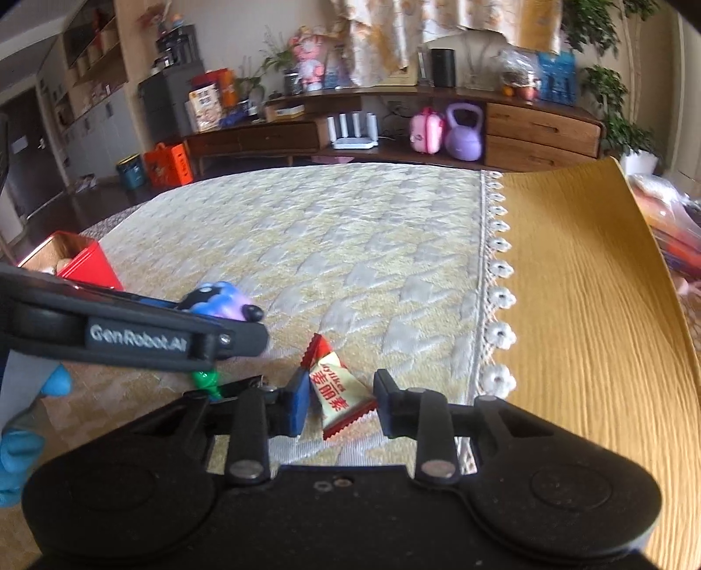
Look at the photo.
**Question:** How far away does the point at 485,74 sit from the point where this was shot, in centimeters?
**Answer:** 123.5

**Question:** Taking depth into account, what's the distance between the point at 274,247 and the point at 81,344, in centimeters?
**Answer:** 23.0

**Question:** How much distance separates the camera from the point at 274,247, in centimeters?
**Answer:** 29.4

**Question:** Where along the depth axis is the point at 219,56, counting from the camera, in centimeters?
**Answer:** 175.7

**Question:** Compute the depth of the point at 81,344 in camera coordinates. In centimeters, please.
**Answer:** 7.3

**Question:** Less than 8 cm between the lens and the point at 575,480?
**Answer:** yep

